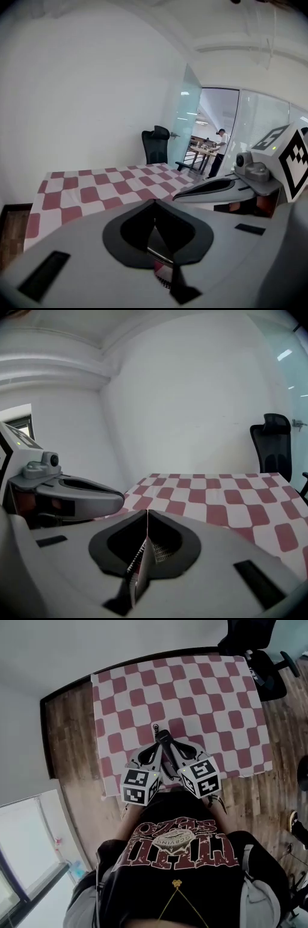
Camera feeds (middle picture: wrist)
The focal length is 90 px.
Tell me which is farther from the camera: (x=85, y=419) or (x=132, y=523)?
(x=85, y=419)

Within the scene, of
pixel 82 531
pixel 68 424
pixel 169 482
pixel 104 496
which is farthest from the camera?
pixel 68 424

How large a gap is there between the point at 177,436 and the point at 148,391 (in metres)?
0.611

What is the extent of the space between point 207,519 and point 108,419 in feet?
5.139

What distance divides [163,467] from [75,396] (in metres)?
1.550

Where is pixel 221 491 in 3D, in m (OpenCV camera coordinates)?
(0.268, 0.109, 0.308)

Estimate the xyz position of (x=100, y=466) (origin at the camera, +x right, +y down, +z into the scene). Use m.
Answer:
(-0.779, 0.031, 1.189)

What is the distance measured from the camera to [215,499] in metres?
0.285

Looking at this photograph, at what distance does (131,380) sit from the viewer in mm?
866

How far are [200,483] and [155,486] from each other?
223mm

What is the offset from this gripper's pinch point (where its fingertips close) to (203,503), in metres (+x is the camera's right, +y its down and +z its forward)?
(0.191, 0.085, 0.182)

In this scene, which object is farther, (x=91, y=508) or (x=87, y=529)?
(x=91, y=508)

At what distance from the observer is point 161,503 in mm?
340

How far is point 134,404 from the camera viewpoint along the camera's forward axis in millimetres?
992

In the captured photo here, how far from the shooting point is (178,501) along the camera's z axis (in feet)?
1.082

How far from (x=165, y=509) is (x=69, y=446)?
1203mm

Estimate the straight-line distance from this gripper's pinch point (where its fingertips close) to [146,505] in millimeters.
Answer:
268

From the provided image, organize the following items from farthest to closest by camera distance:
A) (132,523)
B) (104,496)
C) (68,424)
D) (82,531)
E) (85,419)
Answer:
(85,419)
(68,424)
(104,496)
(132,523)
(82,531)

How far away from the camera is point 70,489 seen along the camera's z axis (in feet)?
0.247

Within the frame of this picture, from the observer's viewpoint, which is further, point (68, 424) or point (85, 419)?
point (85, 419)

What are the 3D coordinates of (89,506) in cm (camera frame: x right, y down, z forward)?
(-6.8, 4.7, 7.9)

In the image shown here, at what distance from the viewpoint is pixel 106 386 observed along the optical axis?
1.004 meters

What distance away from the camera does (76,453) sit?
887mm

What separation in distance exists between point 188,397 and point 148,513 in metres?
1.026

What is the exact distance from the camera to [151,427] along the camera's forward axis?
3.374ft

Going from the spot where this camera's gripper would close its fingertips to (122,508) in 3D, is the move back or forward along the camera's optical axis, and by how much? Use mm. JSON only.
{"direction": "forward", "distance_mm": 242}

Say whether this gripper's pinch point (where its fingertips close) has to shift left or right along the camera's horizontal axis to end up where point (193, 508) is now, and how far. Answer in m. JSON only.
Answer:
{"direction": "right", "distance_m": 0.151}
